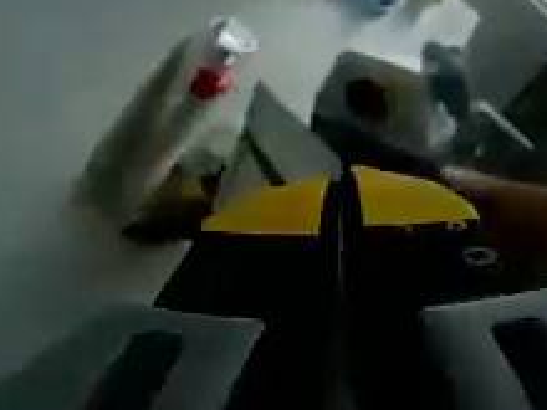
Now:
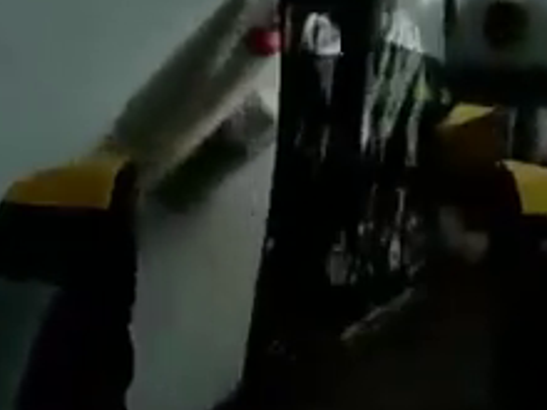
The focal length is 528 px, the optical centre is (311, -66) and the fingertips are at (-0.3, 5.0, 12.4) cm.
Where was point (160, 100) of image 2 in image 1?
[123, 143]
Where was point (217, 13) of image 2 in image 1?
[171, 56]
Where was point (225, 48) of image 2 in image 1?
[177, 92]
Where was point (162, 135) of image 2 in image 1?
[130, 175]
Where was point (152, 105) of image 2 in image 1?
[117, 147]
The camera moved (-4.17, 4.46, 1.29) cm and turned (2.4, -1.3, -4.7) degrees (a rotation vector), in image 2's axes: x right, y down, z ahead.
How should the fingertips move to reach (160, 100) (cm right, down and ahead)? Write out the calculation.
In image 1: (123, 143)
Lens distortion: too large to triangulate
Depth by eye ≈ 31.5 cm
Right of the camera ≈ -9.7 cm
Down from the camera ≈ 10.6 cm
From the fingertips = (right, down, depth) − fingertips = (-9.7, 10.6, 31.5) − (-0.3, 5.0, 12.4) = (-9.4, 5.6, 19.1) cm
Between the fingers? no
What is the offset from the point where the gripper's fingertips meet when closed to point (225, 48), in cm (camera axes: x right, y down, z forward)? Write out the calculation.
In image 1: (177, 92)
Lens distortion: too large to triangulate
Depth by eye ≈ 31.0 cm
Right of the camera ≈ -5.2 cm
Down from the camera ≈ 6.9 cm
From the fingertips = (right, down, depth) − fingertips = (-5.2, 6.9, 31.0) − (-0.3, 5.0, 12.4) = (-4.9, 1.9, 18.6) cm
Between the fingers? no
